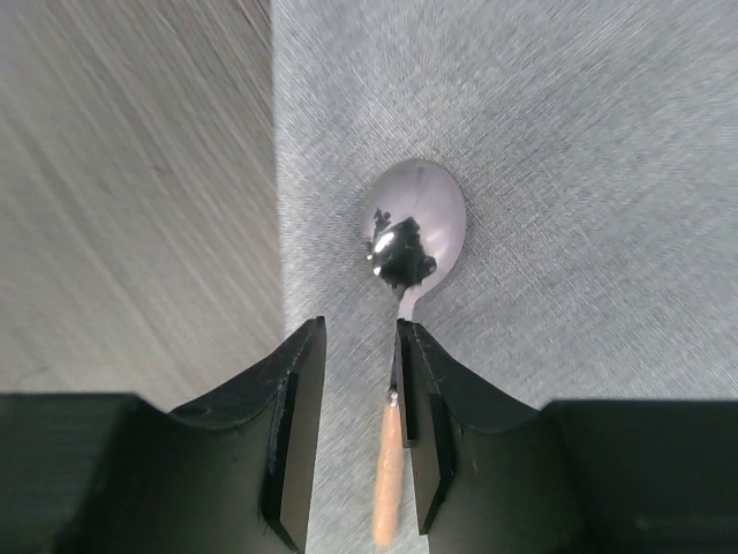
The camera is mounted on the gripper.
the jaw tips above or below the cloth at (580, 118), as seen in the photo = below
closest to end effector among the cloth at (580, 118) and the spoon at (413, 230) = spoon
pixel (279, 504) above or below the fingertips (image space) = below
